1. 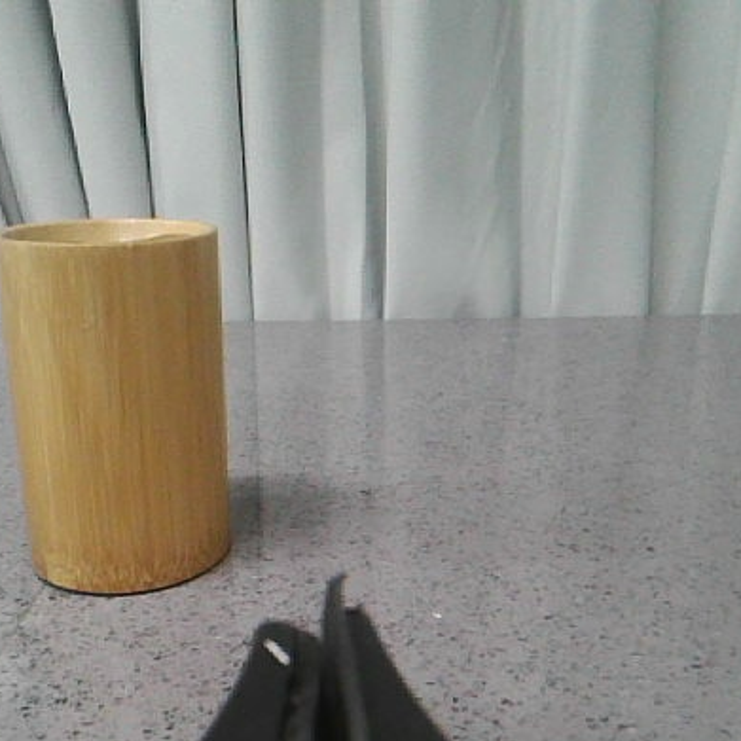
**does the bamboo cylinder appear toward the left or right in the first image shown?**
left

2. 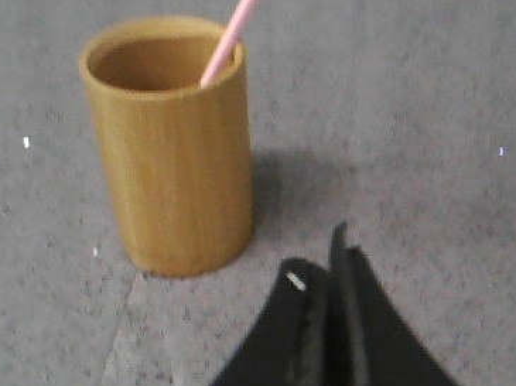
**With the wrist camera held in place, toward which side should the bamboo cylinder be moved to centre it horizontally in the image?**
right

